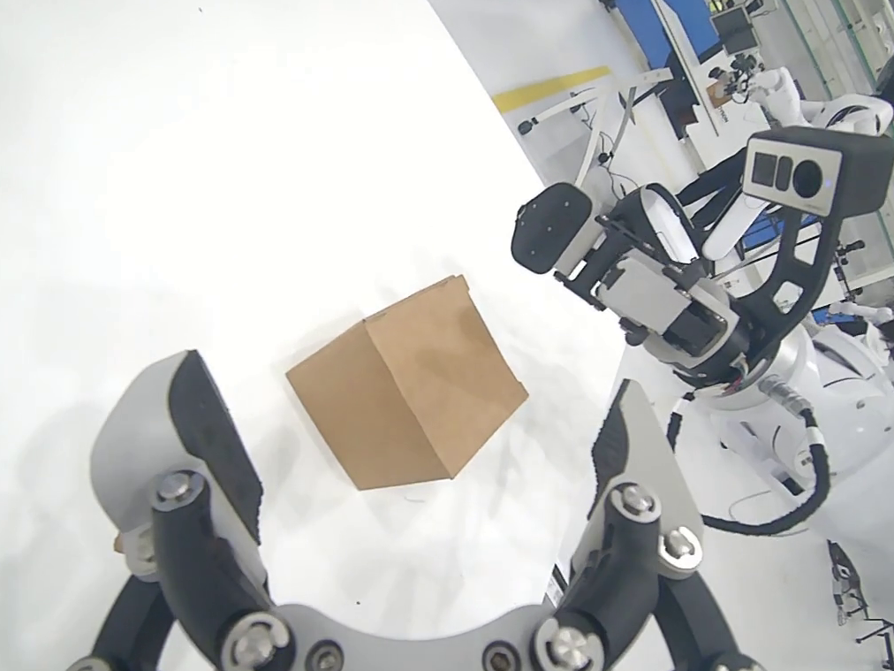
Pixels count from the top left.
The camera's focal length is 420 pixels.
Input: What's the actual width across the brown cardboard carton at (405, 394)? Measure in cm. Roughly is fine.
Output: 11
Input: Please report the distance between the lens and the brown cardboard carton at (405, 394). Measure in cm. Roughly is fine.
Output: 19
